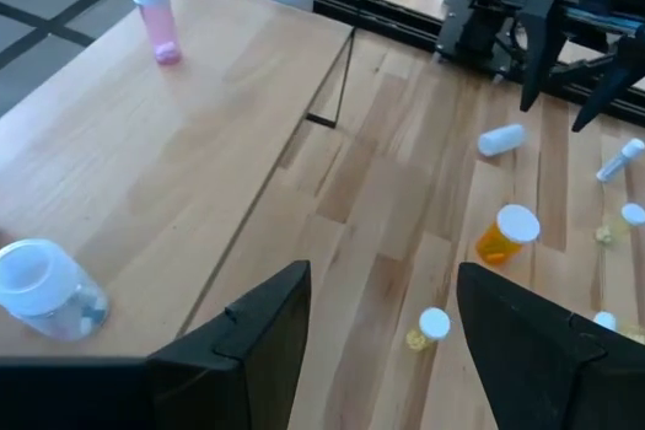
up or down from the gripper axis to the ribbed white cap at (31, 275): down
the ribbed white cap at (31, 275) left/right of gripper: left
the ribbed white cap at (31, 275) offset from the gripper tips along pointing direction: 6.0 cm
